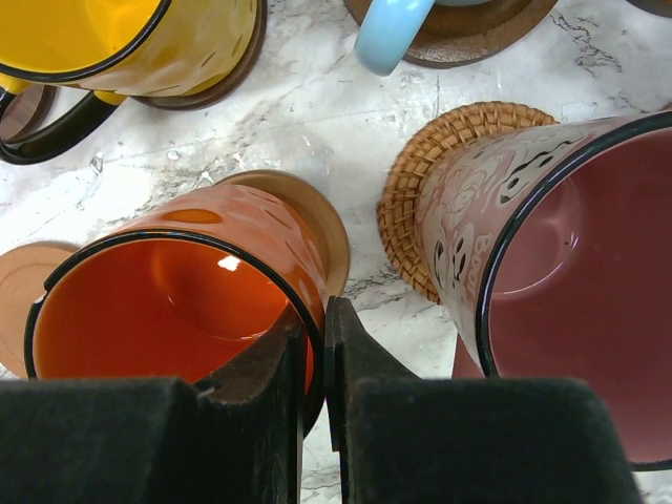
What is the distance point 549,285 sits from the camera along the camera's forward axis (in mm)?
203

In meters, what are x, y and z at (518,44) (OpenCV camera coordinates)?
(0.085, -0.098, 0.193)

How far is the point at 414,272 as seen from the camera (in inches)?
8.57

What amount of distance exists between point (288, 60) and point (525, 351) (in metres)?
0.168

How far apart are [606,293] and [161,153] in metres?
0.216

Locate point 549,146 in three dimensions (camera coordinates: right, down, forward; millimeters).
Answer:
(51, -26, 99)

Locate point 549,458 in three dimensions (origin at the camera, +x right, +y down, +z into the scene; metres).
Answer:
(0.016, 0.015, 0.030)

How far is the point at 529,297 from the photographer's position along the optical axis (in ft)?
0.672

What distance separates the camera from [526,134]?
129mm

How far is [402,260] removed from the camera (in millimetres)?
216

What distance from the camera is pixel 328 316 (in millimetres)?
121

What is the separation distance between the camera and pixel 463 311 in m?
0.108

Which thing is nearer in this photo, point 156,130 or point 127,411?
point 127,411

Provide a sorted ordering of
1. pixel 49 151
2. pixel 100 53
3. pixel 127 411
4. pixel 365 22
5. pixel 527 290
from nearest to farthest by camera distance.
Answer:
pixel 127 411 → pixel 365 22 → pixel 49 151 → pixel 100 53 → pixel 527 290

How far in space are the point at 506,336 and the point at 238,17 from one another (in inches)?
6.65

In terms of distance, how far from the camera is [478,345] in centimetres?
9.7

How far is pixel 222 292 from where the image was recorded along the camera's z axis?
0.636 ft

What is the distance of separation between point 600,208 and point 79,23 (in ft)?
0.783

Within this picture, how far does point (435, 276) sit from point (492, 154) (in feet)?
0.151

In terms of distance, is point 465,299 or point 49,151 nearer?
point 465,299

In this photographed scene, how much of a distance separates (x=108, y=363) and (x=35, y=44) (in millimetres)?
113

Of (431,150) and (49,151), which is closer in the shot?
(49,151)

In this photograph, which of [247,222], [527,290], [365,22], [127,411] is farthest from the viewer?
[527,290]
